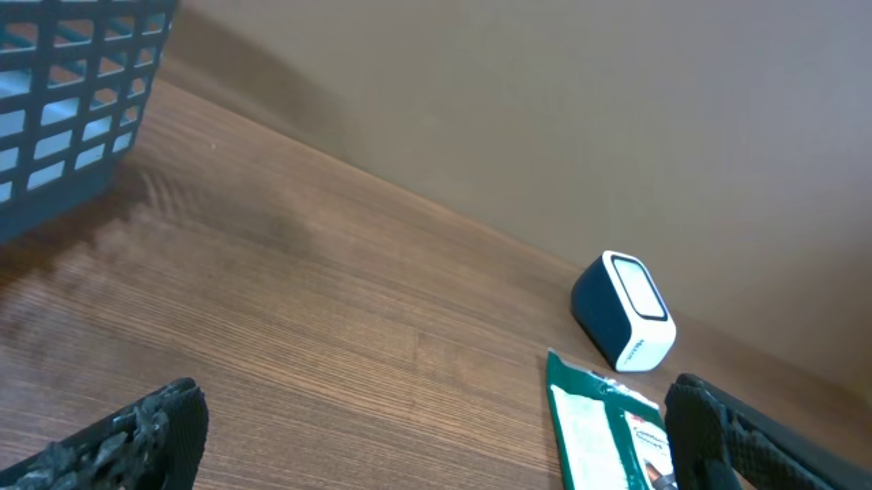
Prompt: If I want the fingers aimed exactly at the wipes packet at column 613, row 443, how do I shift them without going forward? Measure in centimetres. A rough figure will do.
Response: 15cm right / 23cm down

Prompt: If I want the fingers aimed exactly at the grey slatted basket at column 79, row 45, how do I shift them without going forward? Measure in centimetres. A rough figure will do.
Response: 18cm left / 7cm up

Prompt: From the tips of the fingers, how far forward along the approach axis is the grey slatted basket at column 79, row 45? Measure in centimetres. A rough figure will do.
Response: 18cm

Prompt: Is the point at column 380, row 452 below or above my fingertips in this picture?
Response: below

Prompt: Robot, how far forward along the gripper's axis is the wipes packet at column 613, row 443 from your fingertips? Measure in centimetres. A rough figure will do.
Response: 18cm

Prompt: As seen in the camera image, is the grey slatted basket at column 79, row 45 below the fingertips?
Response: no

